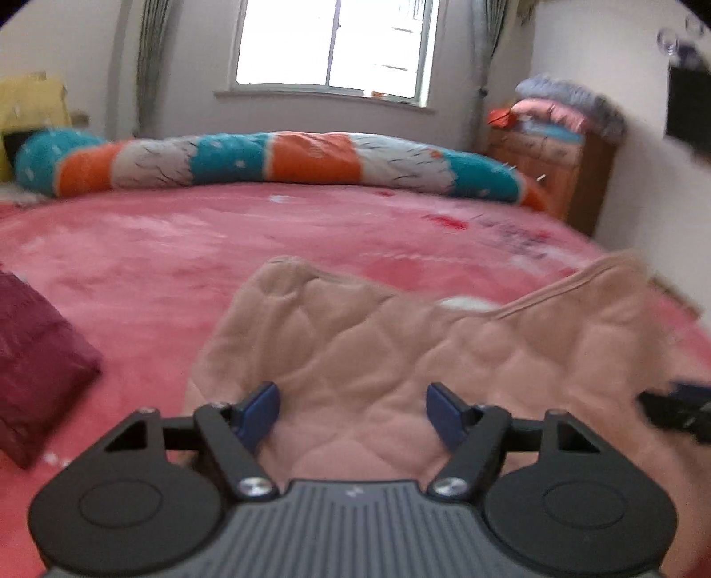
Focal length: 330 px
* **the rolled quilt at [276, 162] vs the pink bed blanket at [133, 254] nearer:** the pink bed blanket
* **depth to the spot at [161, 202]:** 56.5 centimetres
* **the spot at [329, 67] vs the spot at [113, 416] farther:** the spot at [329, 67]
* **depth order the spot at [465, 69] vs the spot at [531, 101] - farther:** the spot at [465, 69]
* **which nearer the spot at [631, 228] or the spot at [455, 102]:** the spot at [631, 228]
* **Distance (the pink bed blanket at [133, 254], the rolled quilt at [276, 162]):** 50.4 centimetres
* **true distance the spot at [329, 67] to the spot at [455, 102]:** 88.9 centimetres
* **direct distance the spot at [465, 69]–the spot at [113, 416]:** 253.3 centimetres
